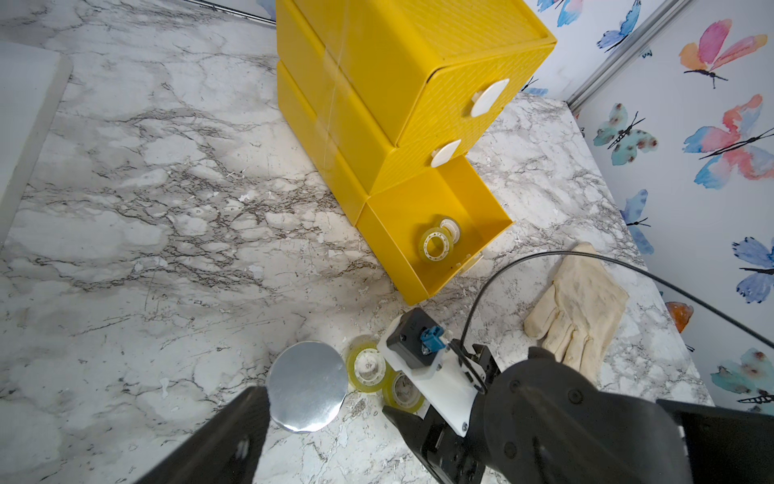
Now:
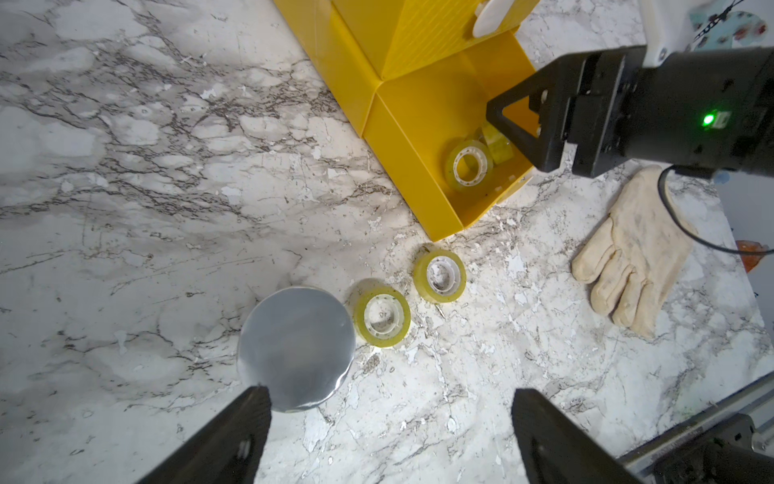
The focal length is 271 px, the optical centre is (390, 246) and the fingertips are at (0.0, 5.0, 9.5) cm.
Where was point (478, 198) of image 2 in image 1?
[445, 270]
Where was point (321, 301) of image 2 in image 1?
[325, 351]
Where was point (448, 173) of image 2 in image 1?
[420, 251]
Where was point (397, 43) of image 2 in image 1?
[379, 178]
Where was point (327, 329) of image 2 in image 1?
[327, 372]
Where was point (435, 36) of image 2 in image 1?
[405, 169]
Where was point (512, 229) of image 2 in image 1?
[473, 294]
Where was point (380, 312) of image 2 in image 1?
[367, 363]
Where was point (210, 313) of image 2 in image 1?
[233, 364]
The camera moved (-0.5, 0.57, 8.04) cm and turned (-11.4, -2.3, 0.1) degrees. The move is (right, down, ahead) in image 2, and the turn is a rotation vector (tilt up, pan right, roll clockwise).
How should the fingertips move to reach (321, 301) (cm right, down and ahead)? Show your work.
Match in image 1: (325, 351)
Lens distortion: small, but non-square pixels can throw off triangulation
Depth ≈ 15.3 cm
Right of the camera ≈ -3.9 cm
Down from the camera ≈ 2.9 cm
Offset = (right, down, depth) - fingertips = (-3.9, 2.9, 15.3) - (0.0, 5.0, 9.5) = (-3.9, -2.1, 5.8) cm
Between the fingers? no
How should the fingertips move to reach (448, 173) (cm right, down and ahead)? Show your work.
Match in image 1: (420, 251)
Lens distortion: small, but non-square pixels can throw off triangulation
Depth ≈ 28.3 cm
Right of the camera ≈ 6.0 cm
Down from the camera ≈ -7.2 cm
Offset = (right, down, depth) - fingertips = (6.0, -7.2, 28.3) - (0.0, 5.0, 9.5) = (6.0, -12.2, 18.8) cm
Between the fingers? no
